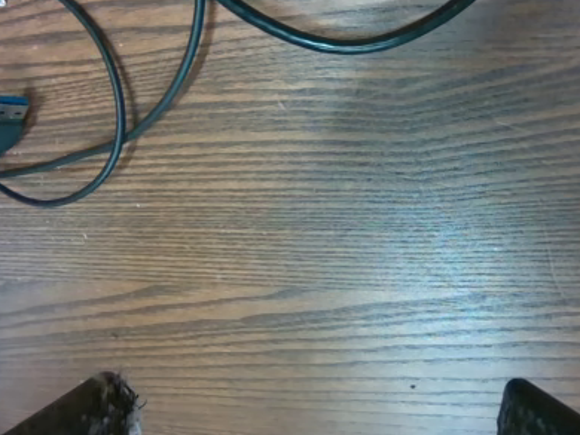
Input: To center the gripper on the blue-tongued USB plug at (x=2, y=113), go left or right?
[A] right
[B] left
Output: [B]
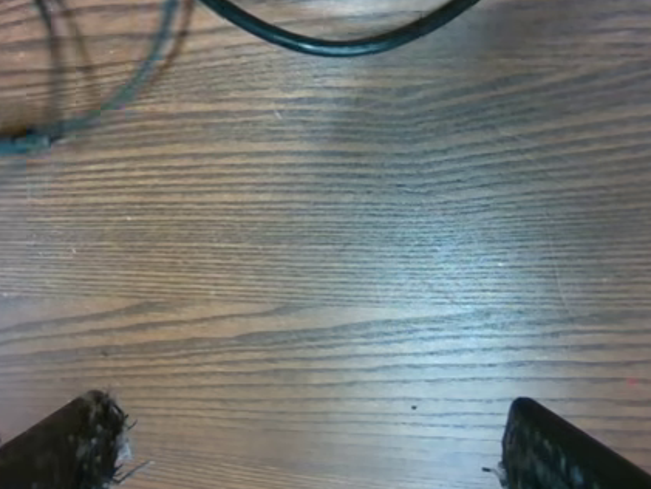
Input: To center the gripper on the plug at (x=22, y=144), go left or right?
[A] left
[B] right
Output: [A]
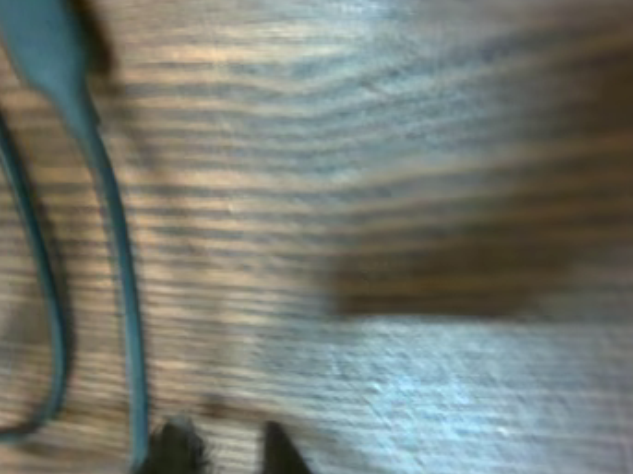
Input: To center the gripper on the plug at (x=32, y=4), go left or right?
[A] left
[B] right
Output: [A]
